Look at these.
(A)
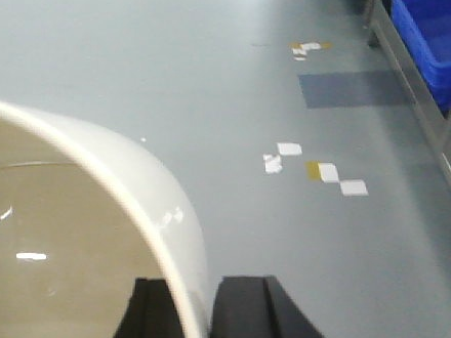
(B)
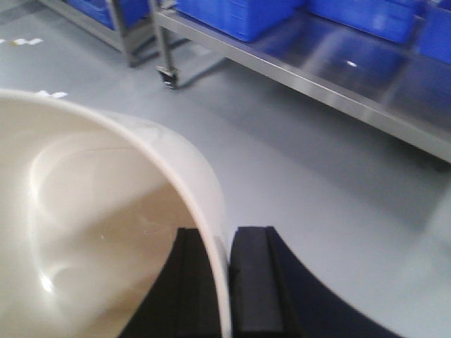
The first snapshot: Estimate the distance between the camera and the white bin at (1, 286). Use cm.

The white bin at (1, 286) sits about 18 centimeters away.

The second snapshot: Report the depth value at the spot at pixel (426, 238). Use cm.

115 centimeters from the camera.

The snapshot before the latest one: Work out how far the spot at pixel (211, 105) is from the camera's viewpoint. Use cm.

Roughly 170 centimeters.

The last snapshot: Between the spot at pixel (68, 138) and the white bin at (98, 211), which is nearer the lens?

The spot at pixel (68, 138) is closest.

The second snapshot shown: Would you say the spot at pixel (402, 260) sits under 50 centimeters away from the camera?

No

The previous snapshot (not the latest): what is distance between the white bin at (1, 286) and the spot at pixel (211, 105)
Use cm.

roughly 154 centimeters

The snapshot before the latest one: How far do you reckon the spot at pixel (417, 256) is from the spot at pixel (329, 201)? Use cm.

roughly 26 centimeters

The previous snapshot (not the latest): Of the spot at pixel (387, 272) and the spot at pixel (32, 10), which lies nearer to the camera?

The spot at pixel (387, 272), by the look of it.

